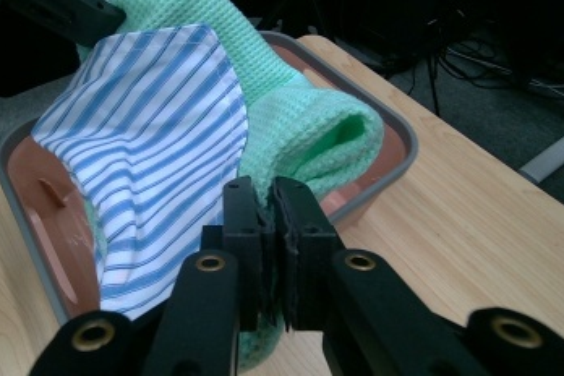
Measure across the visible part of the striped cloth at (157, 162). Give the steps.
True size ≈ 6.7 cm
Edge pixels: (82, 193), (247, 127)
Size in the image = √((247 − 82)² + (193 − 127)²) = 178 px
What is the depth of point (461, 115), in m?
1.394
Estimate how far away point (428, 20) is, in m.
1.344
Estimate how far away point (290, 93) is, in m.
0.125
